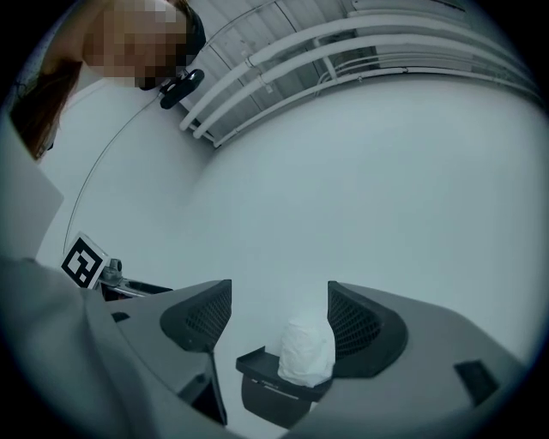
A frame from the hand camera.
The camera depth at the surface at <171, 117> is 858mm.
The camera depth at the surface at <169, 231> is 844mm.
The camera depth at the surface at <182, 191> is 979mm.
